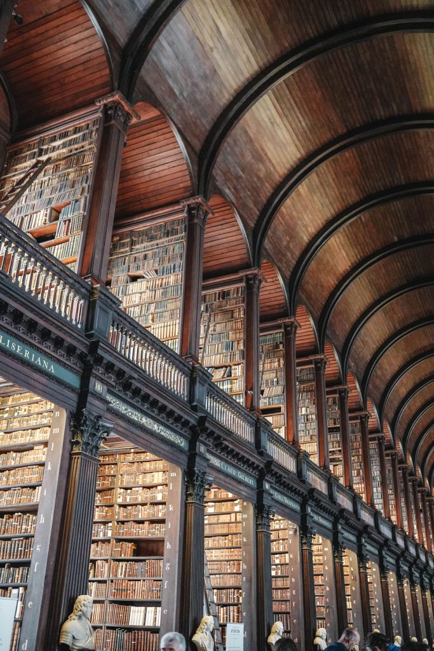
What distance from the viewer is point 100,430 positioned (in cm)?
678

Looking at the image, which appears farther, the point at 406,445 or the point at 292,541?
the point at 406,445

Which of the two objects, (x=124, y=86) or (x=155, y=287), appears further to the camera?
(x=155, y=287)

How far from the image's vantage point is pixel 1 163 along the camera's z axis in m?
8.68

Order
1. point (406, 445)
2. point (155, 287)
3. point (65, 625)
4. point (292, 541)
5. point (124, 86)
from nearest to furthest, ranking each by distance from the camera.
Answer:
point (65, 625) → point (124, 86) → point (155, 287) → point (292, 541) → point (406, 445)

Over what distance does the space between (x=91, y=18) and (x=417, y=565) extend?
831 inches

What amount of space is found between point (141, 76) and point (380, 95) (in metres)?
4.97

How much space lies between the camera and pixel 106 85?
8328mm

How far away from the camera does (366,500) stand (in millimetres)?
17875

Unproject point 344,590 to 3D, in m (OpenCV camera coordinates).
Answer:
(2.75, 5.74, 13.59)

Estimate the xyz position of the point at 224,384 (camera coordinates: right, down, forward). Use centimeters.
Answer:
(14, 110, 1162)

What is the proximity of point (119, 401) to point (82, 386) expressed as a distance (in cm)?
70

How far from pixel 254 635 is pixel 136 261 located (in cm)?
606

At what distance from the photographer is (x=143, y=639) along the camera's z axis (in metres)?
7.71

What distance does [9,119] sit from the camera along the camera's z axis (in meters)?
8.85

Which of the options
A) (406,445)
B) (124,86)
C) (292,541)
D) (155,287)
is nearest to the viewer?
(124,86)

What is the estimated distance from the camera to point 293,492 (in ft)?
39.9

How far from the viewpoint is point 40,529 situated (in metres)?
6.04

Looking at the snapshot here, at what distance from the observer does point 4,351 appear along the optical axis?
5.77 m

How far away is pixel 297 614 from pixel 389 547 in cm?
836

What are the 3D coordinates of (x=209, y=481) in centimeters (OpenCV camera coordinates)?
(-11, 218, 877)

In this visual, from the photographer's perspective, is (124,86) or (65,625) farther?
(124,86)

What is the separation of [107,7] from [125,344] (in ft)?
14.4
